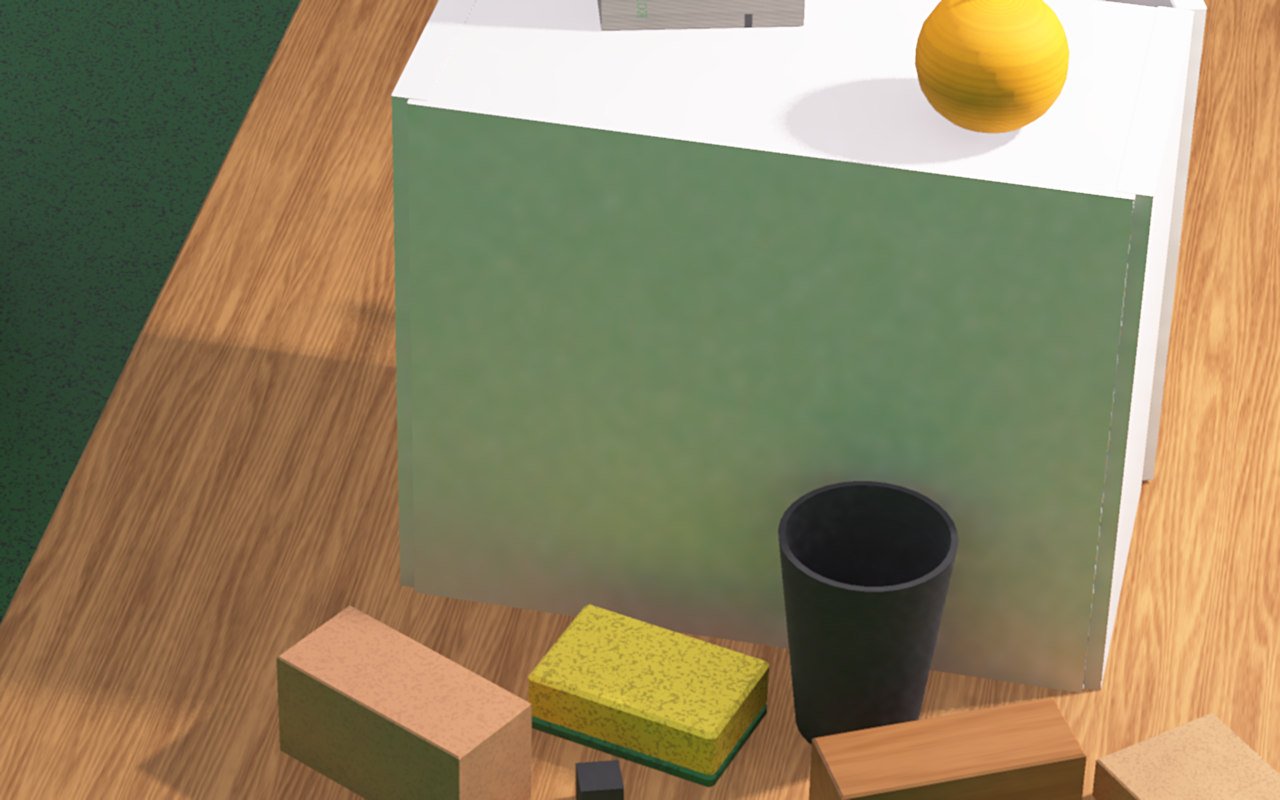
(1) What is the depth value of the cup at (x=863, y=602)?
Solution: 1.78 m
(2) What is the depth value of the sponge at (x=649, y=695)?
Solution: 1.83 m
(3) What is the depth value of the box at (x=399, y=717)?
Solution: 1.78 m
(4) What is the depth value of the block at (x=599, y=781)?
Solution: 1.81 m
